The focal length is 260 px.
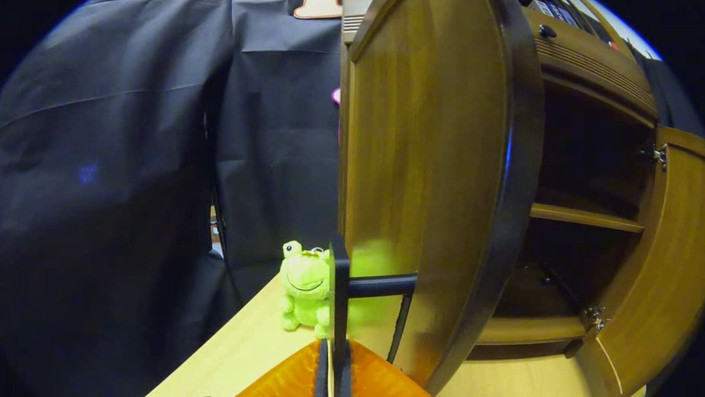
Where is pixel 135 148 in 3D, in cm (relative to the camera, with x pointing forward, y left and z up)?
(37.5, 43.5, 13.3)

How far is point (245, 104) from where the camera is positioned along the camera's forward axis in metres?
0.609

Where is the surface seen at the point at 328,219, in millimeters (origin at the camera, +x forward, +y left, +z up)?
(720, 68, -67)

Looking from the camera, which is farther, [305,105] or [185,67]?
[305,105]

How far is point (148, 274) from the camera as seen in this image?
17.66 inches

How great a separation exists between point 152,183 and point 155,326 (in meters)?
0.440

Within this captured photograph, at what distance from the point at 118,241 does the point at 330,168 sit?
57.1 centimetres

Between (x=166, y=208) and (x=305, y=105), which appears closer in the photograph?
(x=166, y=208)

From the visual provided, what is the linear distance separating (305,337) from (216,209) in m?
0.430

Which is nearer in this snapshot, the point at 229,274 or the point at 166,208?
the point at 166,208

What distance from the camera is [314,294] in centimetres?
41.4

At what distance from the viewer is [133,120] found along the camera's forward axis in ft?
1.173

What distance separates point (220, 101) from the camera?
0.573 meters

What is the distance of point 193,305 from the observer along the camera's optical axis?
0.571m

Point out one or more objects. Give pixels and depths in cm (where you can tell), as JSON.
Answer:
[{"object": "inner shelves", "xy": [585, 218]}, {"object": "wooden shoe cabinet", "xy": [588, 62]}, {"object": "green plush frog", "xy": [307, 286], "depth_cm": 41.8}]

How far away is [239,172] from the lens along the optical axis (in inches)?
24.72

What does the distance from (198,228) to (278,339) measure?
0.387 metres

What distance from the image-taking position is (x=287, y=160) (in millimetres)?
674
